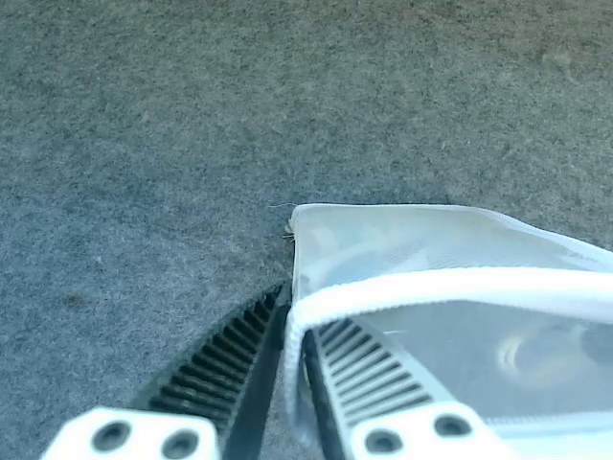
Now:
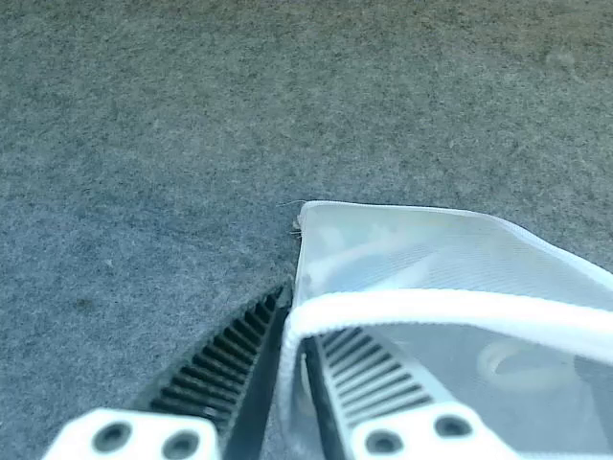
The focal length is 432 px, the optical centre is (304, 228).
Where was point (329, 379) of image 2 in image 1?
on the gripper
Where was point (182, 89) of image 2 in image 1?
[172, 80]
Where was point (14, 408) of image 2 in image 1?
[7, 402]
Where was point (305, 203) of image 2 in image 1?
[296, 206]
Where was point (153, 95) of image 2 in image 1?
[142, 85]
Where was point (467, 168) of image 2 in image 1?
[458, 170]
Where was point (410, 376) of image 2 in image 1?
on the gripper
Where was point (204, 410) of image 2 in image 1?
on the gripper
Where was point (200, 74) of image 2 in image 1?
[191, 63]
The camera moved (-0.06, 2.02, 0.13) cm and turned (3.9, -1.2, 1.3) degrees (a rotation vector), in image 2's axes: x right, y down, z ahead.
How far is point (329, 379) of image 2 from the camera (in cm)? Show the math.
In image 1: it moves with the camera, so can't triangulate
Estimated depth ≈ 9.2 cm
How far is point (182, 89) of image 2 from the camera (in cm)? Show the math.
In image 1: (172, 80)
Lens distortion: small
With the camera's turn undone = (172, 80) rotated by (-3.9, 1.2, -1.3) degrees = (181, 116)
Shift in y = 116 − 89 = 27 px
Pixels from centre = 116 − 228 = -112 px
Depth = (focal length × move down − pixels from centre × move ahead) / shift = (432 × 2.02 − (-112) × 0.13) / 27 = (872.64 − (-14.56)) / 27 = 887.2 / 27 = 32.9 cm
